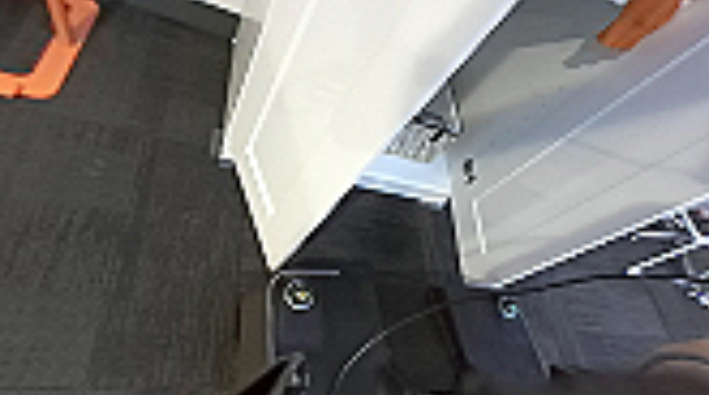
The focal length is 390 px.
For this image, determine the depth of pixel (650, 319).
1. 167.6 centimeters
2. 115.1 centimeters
1. 167.6 centimeters
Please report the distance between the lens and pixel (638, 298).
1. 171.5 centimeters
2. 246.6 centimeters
1. 171.5 centimeters
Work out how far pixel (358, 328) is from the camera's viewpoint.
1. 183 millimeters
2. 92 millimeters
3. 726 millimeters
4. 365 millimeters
3. 726 millimeters
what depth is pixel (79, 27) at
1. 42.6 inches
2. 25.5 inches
1. 42.6 inches
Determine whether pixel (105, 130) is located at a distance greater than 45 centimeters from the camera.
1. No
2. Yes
2. Yes
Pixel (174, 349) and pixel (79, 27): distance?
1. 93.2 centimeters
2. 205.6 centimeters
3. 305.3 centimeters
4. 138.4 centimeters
1. 93.2 centimeters
